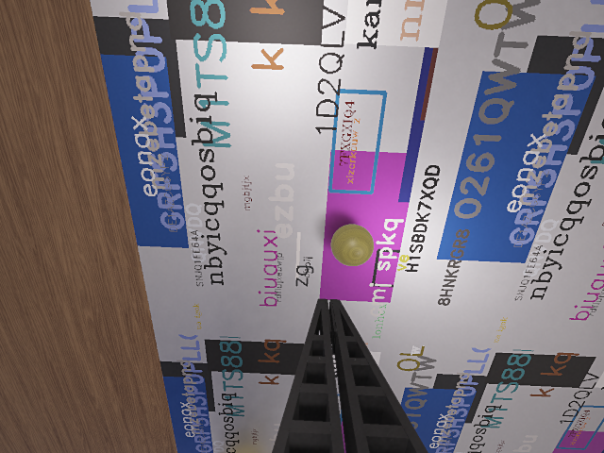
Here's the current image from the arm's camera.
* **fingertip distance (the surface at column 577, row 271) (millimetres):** 344
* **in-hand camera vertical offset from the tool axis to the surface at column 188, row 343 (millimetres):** 173 down
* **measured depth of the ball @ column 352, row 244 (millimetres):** 212
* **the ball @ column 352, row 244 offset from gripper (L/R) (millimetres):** 32 to the right
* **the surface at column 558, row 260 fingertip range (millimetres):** 319
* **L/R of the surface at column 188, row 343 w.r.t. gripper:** left
